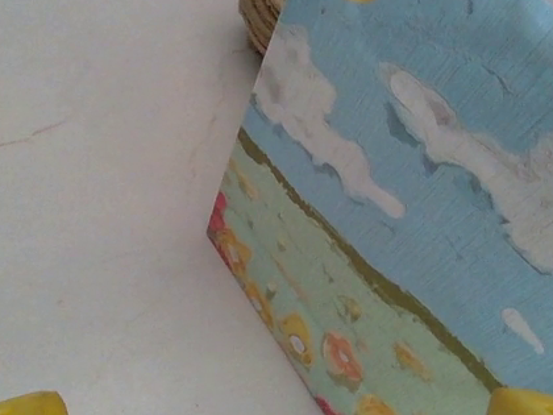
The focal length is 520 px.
How far off is the point at [229, 206] from whoever took this picture? (in centimeters)
33.9
In terms of depth, which comes first from the camera: the point at [26, 413] or the point at [227, 389]?
point at [26, 413]
How far away does the point at [240, 116] sit from the point where this was shot? (in centimeters)
46.4
Tell me how far it is between the point at [240, 116] and the point at [303, 268]. (in centimeters)
21.0
